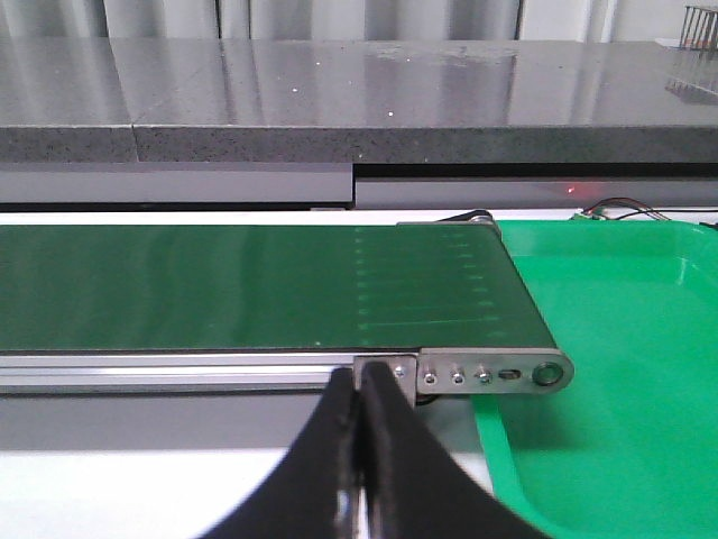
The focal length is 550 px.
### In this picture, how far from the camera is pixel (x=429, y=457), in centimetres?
About 7.8 centimetres from the camera.

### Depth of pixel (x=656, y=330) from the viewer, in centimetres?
42.0 centimetres, roughly.

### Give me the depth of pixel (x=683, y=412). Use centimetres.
Roughly 34.5 centimetres from the viewpoint.

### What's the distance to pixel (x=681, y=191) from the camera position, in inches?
Approximately 24.3 inches.

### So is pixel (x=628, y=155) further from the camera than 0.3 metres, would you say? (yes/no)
yes

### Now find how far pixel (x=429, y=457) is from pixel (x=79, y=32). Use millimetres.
~1202 millimetres

